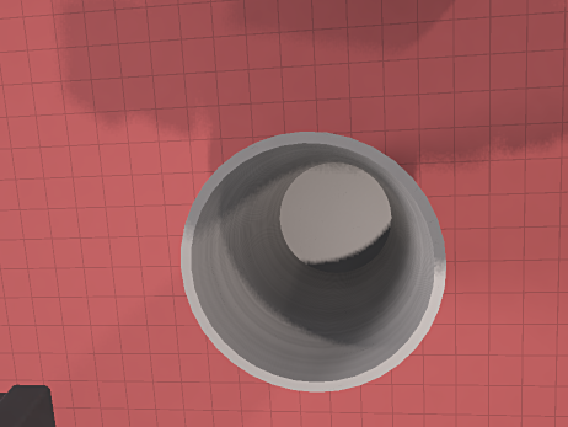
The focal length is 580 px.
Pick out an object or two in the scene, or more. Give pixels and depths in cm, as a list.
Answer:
- cup (312, 261): 24.2 cm

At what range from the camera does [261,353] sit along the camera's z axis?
0.573 feet

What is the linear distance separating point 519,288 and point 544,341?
25 mm

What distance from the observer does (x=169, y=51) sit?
0.796ft

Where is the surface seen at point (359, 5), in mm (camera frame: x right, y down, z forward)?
(29, -80, 227)

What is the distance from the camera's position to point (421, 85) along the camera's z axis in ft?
0.746

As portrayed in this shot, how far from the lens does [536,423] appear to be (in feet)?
0.789

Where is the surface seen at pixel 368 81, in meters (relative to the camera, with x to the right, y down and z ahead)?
(0.033, -0.052, 0.231)

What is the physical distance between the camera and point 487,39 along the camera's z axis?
0.723ft

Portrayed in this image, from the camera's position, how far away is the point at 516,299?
234 mm

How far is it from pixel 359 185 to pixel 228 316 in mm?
85

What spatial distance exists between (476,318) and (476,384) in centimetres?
2.9

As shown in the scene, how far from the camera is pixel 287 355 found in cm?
17.8

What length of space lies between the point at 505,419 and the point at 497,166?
0.352 feet

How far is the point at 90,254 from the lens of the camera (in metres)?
0.263
